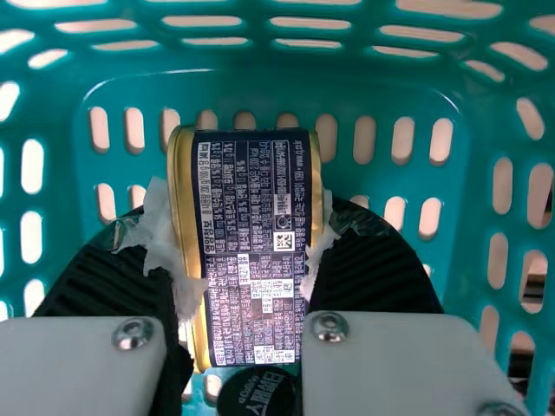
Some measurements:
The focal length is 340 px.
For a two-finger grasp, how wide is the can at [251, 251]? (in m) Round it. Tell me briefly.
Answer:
From the image, the width of the can at [251, 251] is estimated at 0.04 m.
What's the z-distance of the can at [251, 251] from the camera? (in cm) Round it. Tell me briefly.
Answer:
In camera coordinates, the can at [251, 251] has a depth of 11 cm.
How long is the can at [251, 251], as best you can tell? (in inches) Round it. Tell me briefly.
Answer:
Based on the photo, the length of the can at [251, 251] is estimated at 3 in.
